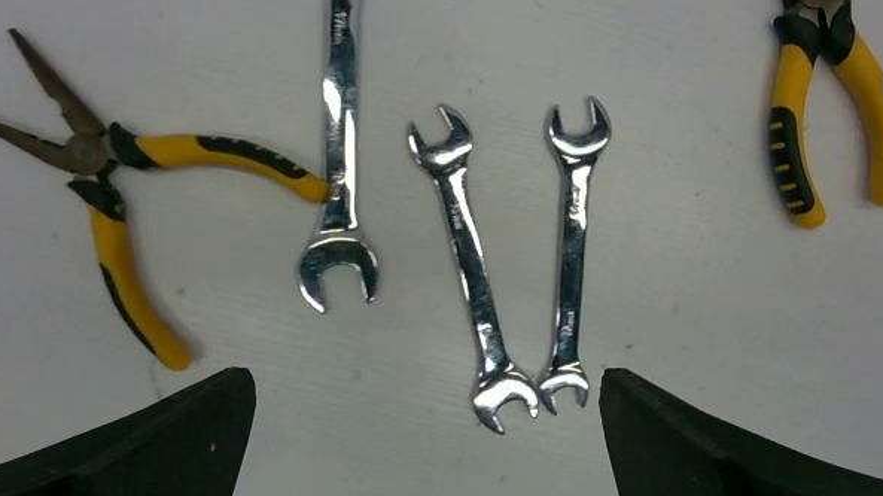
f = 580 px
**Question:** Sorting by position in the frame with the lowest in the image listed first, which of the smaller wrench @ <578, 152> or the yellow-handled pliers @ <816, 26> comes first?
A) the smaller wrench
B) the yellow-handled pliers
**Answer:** A) the smaller wrench

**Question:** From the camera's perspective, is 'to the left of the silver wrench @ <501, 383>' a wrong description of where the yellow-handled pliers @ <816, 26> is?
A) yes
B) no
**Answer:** A) yes

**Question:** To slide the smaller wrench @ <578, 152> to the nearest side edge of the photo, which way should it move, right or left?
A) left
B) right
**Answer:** B) right

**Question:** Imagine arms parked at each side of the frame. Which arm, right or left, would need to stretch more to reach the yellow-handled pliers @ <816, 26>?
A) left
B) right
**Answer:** A) left

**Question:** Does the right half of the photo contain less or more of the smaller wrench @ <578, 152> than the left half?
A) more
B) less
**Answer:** A) more

